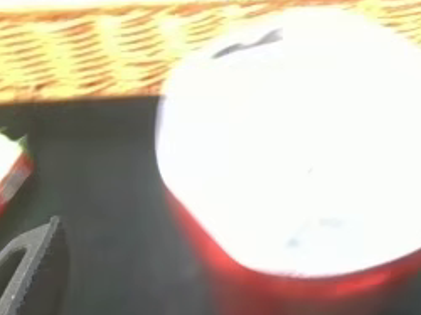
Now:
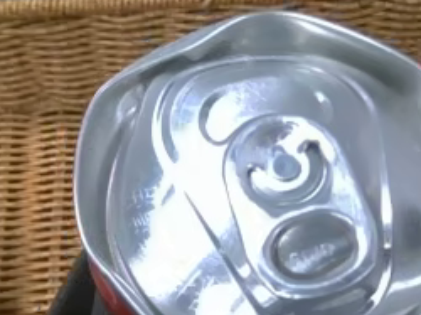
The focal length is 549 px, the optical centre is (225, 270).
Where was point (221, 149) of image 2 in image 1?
out of view
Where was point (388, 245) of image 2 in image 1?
out of view
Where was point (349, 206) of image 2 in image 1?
out of view
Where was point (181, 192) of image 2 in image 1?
out of view
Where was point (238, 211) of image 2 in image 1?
out of view
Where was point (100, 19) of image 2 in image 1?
out of view
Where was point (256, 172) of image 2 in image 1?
out of view
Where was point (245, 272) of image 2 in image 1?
out of view
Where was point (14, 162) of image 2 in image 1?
out of view
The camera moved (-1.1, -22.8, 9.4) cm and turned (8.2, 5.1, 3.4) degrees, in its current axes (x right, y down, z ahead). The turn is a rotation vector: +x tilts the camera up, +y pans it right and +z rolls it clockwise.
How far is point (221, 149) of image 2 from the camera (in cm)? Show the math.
In image 1: out of view, so can't triangulate
Depth by eye ~ 9.8 cm
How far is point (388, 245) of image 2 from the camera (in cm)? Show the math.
In image 1: out of view, so can't triangulate
Depth by eye ~ 9.3 cm
